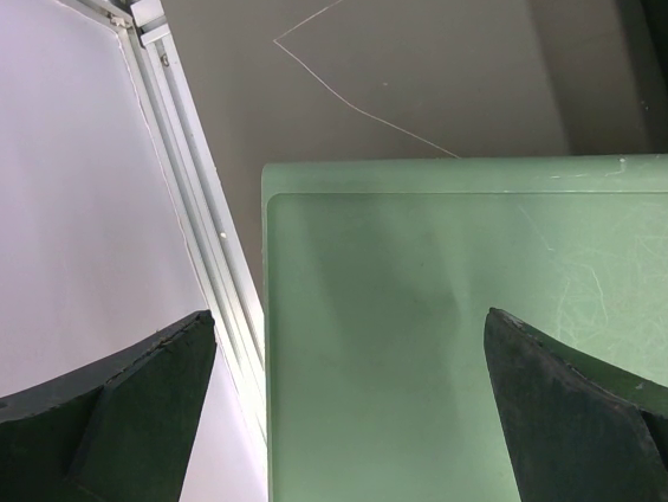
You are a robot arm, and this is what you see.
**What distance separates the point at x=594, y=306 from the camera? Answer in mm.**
It's about 157 millimetres away.

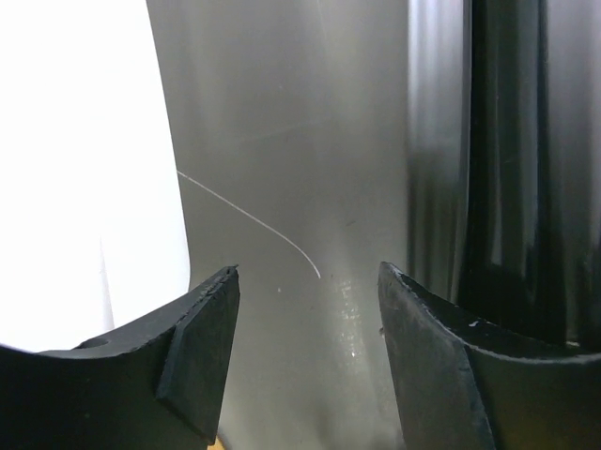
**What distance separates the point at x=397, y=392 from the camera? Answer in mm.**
It's about 115 millimetres away.

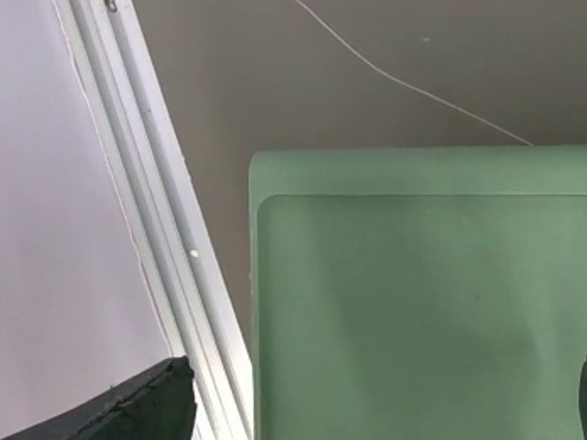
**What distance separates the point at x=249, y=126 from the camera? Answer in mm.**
It's about 420 millimetres away.

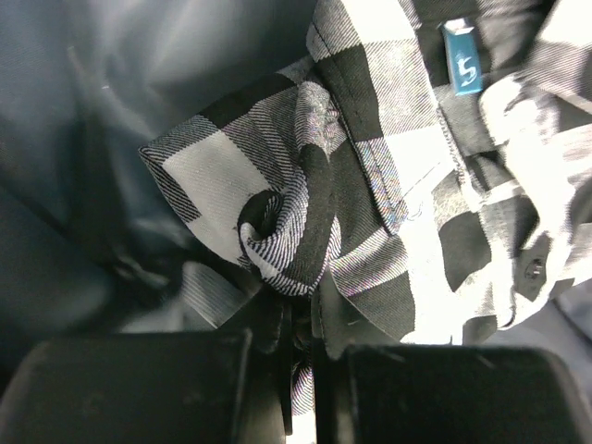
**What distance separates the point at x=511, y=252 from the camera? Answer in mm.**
It's about 181 millimetres away.

